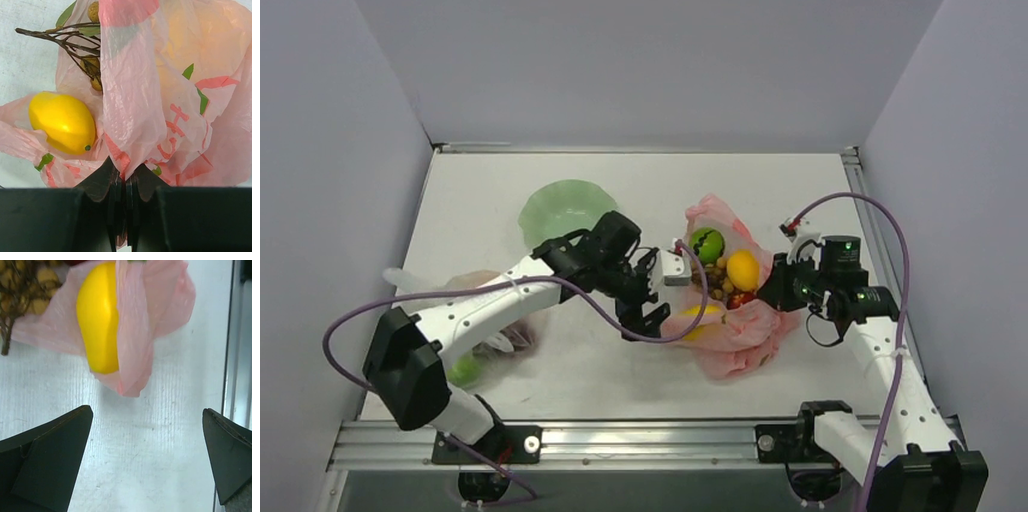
the yellow fruit @ 97,323 side relative to gripper (left/right): left
end effector approach offset of the yellow fruit @ 97,323: 0.096 metres
